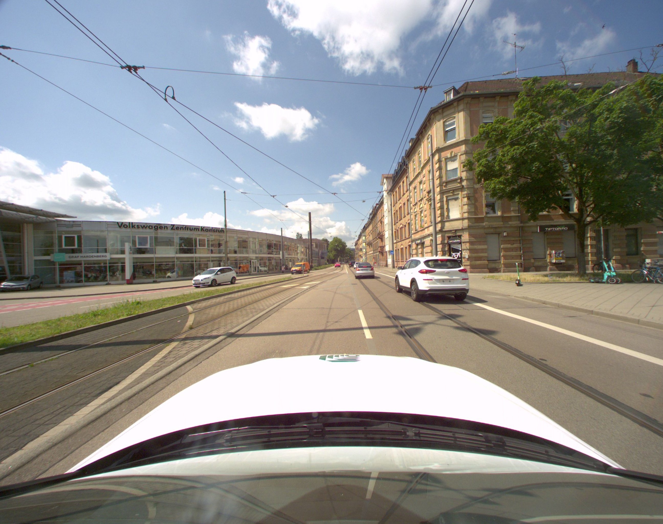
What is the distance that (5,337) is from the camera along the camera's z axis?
18.3 feet

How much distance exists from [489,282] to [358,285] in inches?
294

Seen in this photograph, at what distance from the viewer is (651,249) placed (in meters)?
21.3

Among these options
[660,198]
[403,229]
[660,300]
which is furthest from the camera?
[403,229]

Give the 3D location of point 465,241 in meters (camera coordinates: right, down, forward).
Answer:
(11.45, -1.66, 21.89)

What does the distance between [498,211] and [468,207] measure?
8.85 feet

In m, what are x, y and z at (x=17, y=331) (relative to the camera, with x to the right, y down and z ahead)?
(-7.87, 1.74, 6.12)

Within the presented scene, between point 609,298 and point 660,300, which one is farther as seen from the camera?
point 609,298

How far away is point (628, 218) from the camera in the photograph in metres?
15.9

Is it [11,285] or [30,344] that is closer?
[30,344]

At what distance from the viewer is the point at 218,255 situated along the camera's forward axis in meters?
36.1

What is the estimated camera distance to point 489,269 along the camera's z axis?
70.6 ft

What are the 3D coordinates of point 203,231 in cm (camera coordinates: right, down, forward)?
(-1852, -407, 3474)

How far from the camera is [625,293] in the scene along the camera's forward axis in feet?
27.2

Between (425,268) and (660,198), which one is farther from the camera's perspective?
(660,198)

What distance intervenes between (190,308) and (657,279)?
2057cm

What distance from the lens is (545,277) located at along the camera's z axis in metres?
14.0

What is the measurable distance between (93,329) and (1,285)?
34.4 metres

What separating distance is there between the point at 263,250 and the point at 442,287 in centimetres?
3971

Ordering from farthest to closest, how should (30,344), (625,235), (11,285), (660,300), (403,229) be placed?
(403,229) > (11,285) > (625,235) > (660,300) > (30,344)

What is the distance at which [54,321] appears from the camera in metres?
7.13

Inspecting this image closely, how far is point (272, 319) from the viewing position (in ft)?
22.5

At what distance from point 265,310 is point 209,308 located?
265cm
